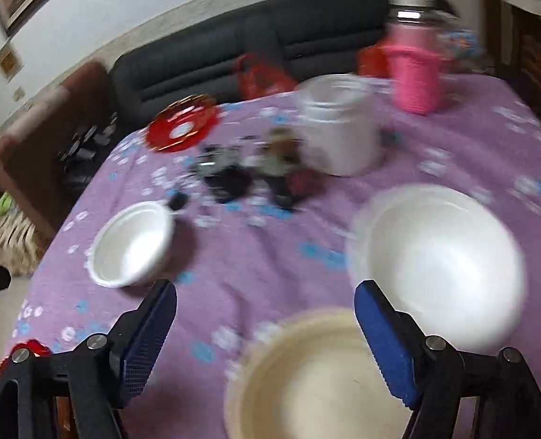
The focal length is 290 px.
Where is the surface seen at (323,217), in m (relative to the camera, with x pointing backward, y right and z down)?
(-0.326, 0.060, -0.002)

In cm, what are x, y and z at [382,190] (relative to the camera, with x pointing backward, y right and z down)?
(-32.6, 13.3, -3.3)

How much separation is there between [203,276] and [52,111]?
1.411 meters

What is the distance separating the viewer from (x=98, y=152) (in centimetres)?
122.6

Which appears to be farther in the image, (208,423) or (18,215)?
(18,215)

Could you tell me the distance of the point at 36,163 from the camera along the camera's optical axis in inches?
40.36

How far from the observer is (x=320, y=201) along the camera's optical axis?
0.343 m

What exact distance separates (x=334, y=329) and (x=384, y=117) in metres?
0.344

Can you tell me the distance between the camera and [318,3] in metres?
1.028

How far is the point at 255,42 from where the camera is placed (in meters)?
1.136

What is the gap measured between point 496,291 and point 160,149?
57.9cm

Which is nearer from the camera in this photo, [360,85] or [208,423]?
[208,423]

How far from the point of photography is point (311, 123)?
1.047 feet

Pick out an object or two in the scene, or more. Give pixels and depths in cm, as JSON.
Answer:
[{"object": "table", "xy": [269, 271], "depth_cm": 30.0}, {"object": "white bowl", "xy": [134, 249], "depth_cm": 37.3}]

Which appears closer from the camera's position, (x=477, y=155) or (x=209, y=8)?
(x=477, y=155)

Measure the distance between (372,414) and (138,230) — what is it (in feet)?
1.184

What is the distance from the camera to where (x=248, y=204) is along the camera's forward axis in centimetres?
37.8

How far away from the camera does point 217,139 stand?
505 millimetres
